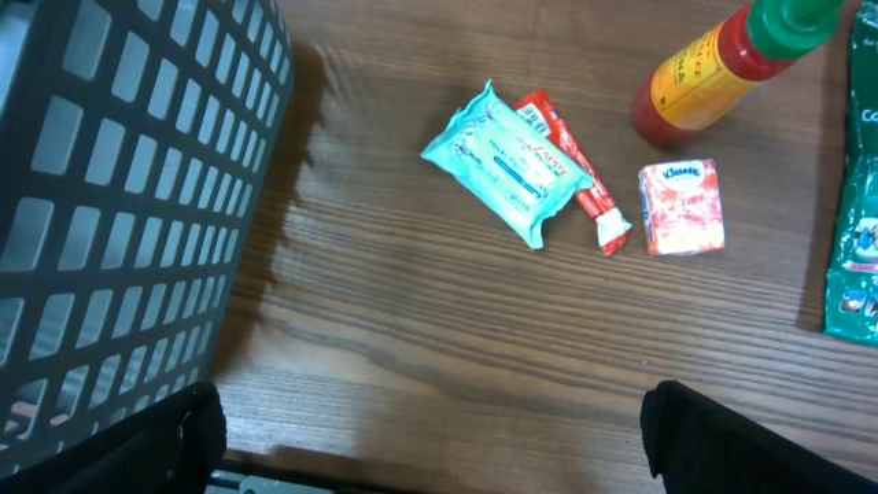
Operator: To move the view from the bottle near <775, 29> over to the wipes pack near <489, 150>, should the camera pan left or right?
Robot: left
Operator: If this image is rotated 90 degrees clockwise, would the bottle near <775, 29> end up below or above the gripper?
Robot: below
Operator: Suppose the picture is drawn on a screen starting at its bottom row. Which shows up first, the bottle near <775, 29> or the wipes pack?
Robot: the wipes pack
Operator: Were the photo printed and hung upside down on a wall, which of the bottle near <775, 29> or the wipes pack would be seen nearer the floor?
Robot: the bottle
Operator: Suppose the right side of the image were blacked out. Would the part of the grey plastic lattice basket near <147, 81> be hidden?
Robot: no
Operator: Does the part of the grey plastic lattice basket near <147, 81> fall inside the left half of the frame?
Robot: yes
